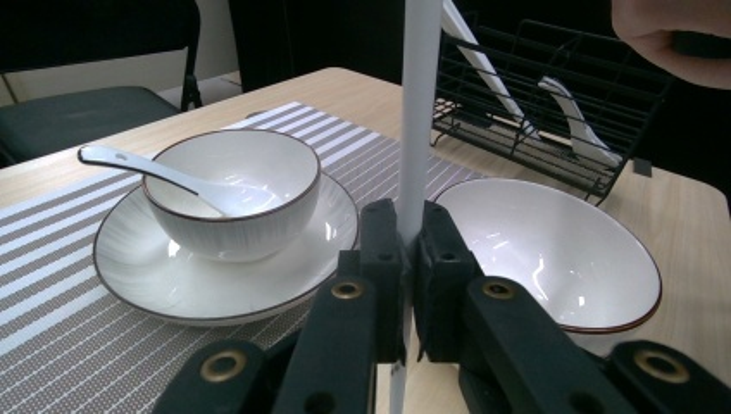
- depth to the surface at (556,157): 17.3 inches
- depth to the surface at (112,99): 39.9 inches
- depth to the surface at (12,123): 33.8 inches
- depth to the surface at (154,178): 9.5 inches
- depth to the surface at (712,242): 14.3 inches
- depth to the surface at (488,261): 9.2 inches
- the surface at (507,306) distance from viewpoint: 2.7 inches
- 3D distance between the surface at (488,261) and the surface at (507,306): 6.9 inches
